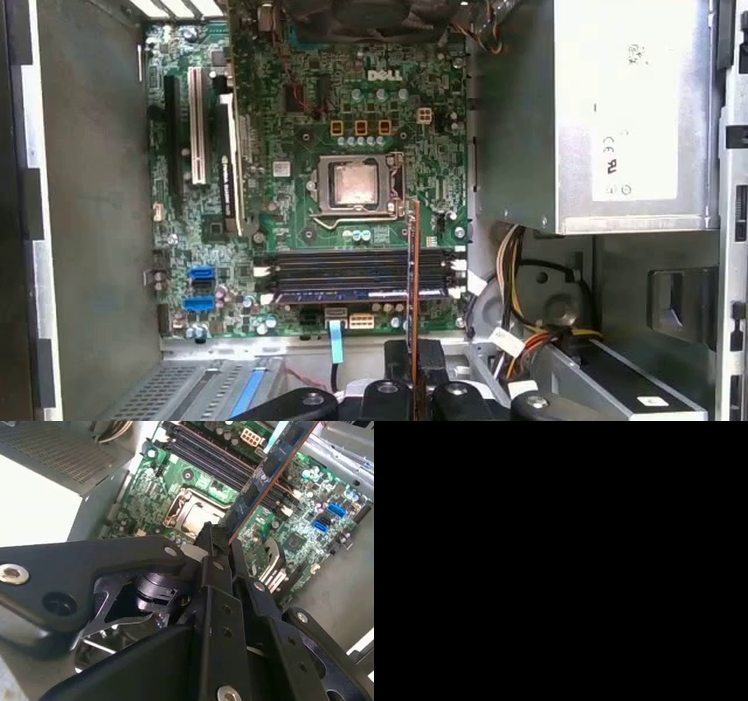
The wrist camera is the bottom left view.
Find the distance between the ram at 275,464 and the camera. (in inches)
approx. 5.6 inches
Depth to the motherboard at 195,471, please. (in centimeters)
approx. 34.1 centimeters
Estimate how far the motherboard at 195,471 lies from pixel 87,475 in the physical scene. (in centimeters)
approx. 13.2 centimeters
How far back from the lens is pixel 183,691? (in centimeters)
approx. 6.8 centimeters
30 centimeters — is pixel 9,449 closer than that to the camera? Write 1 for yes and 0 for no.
1
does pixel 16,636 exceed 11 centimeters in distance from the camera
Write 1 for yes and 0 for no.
0
